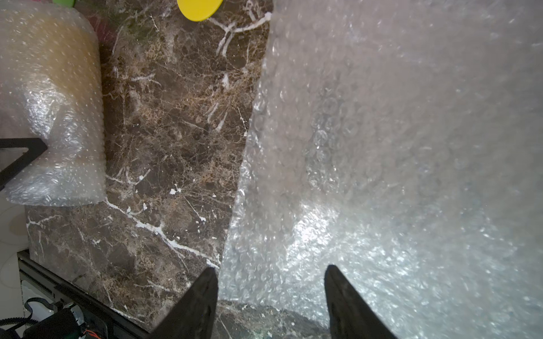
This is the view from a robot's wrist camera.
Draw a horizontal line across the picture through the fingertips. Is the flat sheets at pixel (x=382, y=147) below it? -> no
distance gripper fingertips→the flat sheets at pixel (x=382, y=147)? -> 121 mm
